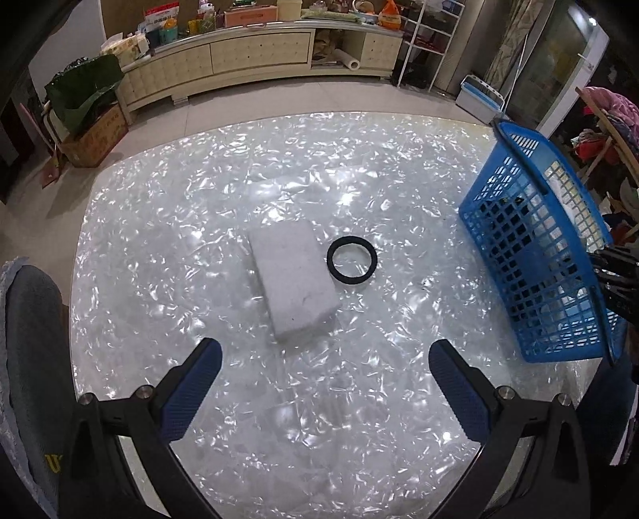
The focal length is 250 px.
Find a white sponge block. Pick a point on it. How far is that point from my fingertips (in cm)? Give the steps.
Where the fingertips would meet: pixel (322, 330), depth: about 13.1 cm
White sponge block: pixel (294, 279), depth: about 19.1 cm
Forward = object depth - fingertip depth = 19.1 - 13.1 = 6.0 cm
Right of the fingertips: about -2.2 cm
Down from the fingertips: about -2.5 cm
Total distance = sqrt(forward^2 + right^2 + down^2) = sqrt(6.0^2 + (-2.2)^2 + (-2.5)^2) = 6.9 cm
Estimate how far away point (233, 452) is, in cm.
14.5
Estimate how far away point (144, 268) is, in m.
0.197
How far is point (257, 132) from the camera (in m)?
0.288
